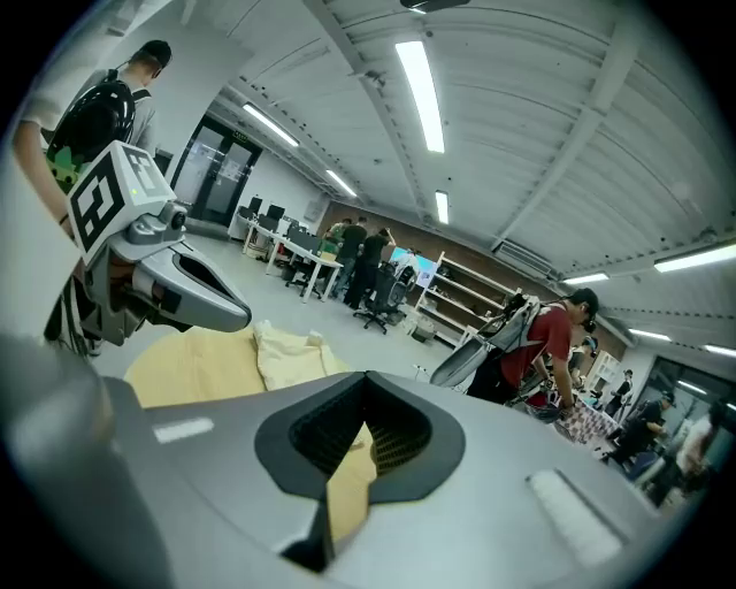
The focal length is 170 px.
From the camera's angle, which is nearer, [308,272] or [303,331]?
[303,331]

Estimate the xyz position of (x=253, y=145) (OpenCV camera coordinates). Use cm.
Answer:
(-331.4, -410.7, 359.1)

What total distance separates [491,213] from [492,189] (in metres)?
0.810

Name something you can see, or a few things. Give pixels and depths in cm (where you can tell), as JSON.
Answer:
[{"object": "pants", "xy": [281, 351], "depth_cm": 45.9}, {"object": "table", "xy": [184, 366]}]

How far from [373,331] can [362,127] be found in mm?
3523

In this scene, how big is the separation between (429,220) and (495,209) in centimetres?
219.7

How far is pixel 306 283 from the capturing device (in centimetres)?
335.9

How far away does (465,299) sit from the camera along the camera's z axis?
14.224 ft

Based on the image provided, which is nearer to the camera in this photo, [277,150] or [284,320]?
[284,320]

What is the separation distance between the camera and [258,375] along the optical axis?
1.216 feet

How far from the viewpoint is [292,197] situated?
5436 millimetres

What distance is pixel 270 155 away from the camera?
162.68 inches

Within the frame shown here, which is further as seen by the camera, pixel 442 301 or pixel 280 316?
pixel 442 301

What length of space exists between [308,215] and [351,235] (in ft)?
11.122

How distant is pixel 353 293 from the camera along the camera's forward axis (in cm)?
371.9

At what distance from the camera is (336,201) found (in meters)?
5.723

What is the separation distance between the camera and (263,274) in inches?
125.26

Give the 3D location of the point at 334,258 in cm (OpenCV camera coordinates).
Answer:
(-61.0, -52.2, 301.8)
